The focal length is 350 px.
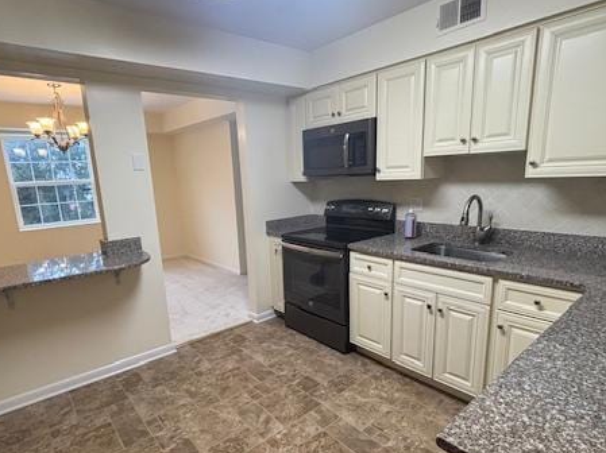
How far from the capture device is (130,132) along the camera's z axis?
8.52 feet

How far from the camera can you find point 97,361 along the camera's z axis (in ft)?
8.24

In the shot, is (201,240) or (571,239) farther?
(201,240)

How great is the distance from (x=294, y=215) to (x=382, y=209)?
989 millimetres

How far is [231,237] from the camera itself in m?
5.44

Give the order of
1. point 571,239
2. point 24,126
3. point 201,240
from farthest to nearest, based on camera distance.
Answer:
point 201,240 → point 24,126 → point 571,239

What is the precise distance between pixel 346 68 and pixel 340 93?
0.62 ft

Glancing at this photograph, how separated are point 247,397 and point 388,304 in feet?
3.82

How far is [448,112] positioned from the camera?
93.3 inches

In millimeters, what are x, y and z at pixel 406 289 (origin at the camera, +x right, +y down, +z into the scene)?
(691, 431, 2360)

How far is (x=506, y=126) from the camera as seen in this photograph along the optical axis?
2.13 metres

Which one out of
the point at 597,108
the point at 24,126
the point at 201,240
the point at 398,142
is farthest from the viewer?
the point at 201,240

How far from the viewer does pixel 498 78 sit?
84.5 inches

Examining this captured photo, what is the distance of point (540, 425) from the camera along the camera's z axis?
723 mm

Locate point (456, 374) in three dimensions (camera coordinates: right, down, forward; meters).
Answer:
(0.95, 0.93, 2.16)

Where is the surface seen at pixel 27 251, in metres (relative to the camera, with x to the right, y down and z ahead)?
(-4.14, 0.39, 5.01)

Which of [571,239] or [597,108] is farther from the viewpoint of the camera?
[571,239]

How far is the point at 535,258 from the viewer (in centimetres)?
210

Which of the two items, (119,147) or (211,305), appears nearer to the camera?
(119,147)

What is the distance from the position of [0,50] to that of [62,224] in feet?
13.5

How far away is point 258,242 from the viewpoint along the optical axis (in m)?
3.41

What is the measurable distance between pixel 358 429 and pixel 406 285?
951mm

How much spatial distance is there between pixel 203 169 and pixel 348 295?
4000 millimetres
